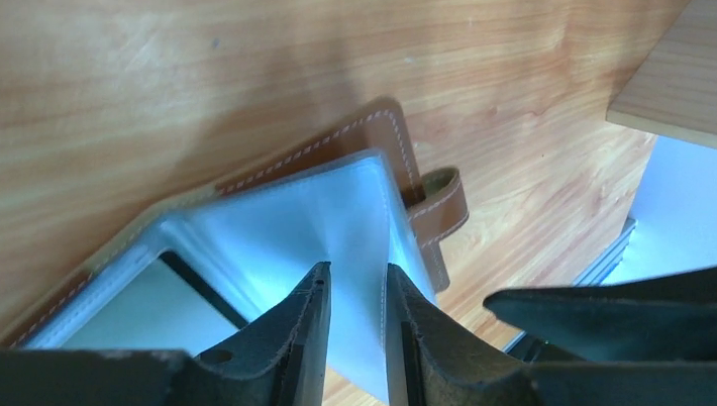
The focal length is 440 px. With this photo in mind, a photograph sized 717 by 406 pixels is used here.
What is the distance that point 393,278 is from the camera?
0.410ft

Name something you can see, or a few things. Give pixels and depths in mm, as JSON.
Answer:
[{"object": "pale pocket sheet", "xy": [328, 215], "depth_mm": 146}, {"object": "pale flat panel", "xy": [142, 316], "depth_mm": 135}, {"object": "card holder", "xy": [369, 139], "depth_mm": 174}]

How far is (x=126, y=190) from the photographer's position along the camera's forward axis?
4.76 inches

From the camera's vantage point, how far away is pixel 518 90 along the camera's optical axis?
9.90 inches

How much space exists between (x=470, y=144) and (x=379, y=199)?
0.110m

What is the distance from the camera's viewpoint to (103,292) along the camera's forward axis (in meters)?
0.124

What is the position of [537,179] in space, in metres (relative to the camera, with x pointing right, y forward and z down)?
(0.132, 0.322, -0.017)

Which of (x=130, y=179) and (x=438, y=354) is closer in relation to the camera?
(x=438, y=354)

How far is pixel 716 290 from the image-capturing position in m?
0.133

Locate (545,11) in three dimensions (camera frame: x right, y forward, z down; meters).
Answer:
(0.102, 0.239, -0.104)

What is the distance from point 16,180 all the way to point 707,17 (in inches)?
20.34

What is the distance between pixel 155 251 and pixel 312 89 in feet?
0.241

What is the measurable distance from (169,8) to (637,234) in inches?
28.84

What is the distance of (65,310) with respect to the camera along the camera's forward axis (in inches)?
4.67

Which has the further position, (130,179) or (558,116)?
(558,116)

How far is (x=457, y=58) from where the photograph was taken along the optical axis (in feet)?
0.663

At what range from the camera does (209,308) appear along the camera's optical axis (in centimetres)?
14.9

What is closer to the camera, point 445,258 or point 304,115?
point 304,115
